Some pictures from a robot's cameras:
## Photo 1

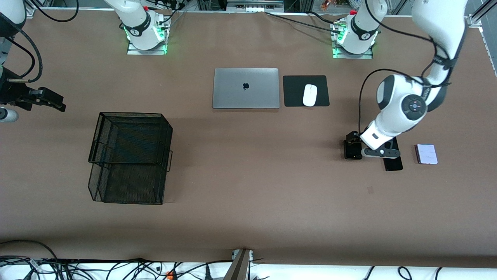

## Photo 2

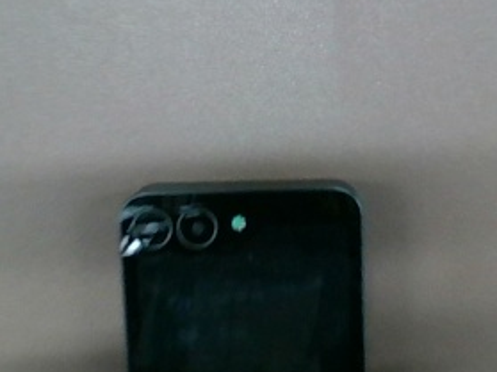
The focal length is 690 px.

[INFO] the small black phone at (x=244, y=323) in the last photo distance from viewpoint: 197 millimeters
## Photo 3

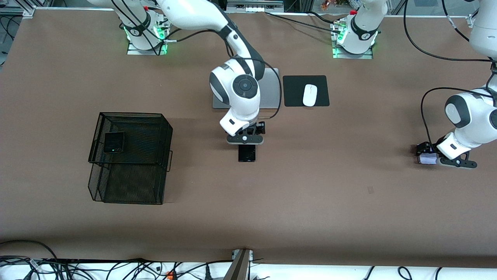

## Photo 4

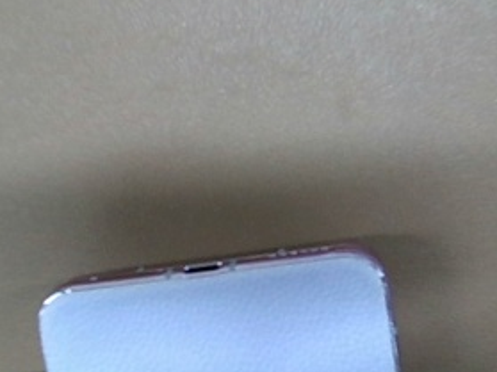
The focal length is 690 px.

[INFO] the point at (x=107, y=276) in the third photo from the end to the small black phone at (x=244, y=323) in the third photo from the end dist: 48 millimeters
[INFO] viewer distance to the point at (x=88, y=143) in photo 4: 153 millimeters
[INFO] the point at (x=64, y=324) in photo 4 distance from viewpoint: 139 millimeters
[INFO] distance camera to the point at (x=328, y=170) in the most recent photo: 150 millimeters
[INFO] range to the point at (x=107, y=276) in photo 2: 216 millimeters
